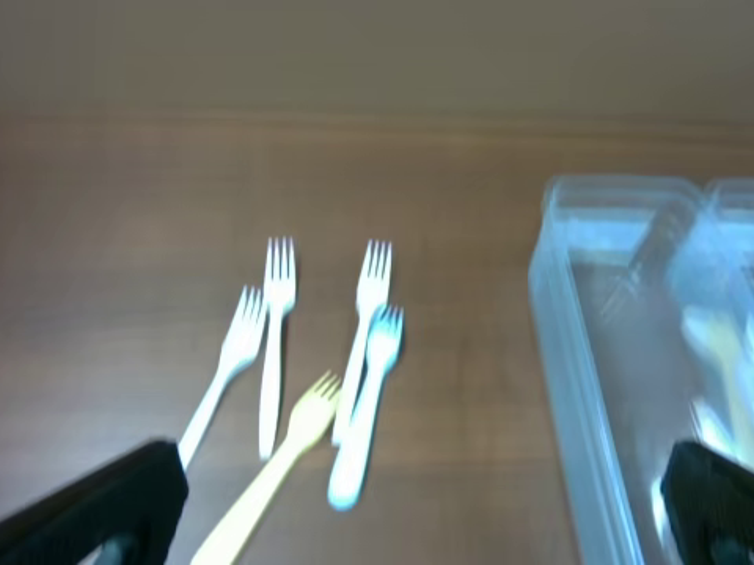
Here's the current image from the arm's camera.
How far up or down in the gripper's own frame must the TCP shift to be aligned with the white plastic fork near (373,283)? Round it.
down 13 centimetres
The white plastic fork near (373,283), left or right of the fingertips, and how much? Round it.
left 5 centimetres
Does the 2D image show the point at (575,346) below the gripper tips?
no
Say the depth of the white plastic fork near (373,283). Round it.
45 centimetres
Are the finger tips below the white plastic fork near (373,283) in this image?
yes
